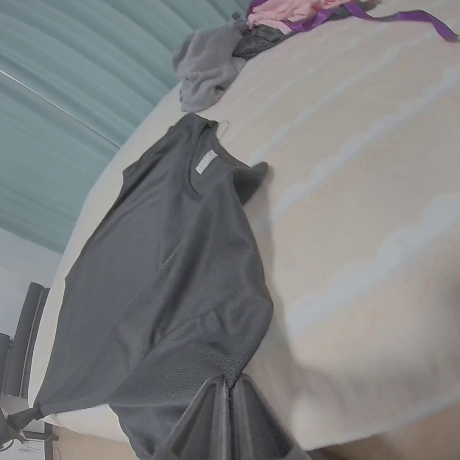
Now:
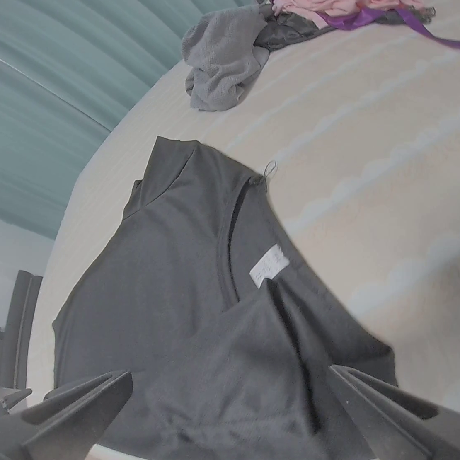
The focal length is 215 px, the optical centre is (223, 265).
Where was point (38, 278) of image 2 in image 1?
[48, 290]
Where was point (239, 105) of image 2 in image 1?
[217, 102]
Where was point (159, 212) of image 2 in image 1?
[149, 190]
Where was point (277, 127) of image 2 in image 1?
[240, 109]
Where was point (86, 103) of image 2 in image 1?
[96, 123]
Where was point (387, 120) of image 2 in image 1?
[318, 83]
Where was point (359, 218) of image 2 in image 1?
[289, 147]
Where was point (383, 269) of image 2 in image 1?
[306, 173]
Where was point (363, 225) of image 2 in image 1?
[291, 150]
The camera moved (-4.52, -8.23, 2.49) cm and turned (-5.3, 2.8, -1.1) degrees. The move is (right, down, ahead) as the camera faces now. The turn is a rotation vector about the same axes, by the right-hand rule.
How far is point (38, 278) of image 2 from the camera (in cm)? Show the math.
In image 1: (48, 290)
Lens distortion: too large to triangulate
Depth ≈ 185.5 cm
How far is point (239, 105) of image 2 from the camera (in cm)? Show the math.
In image 1: (217, 102)
Lens distortion: too large to triangulate
Depth ≈ 27.8 cm
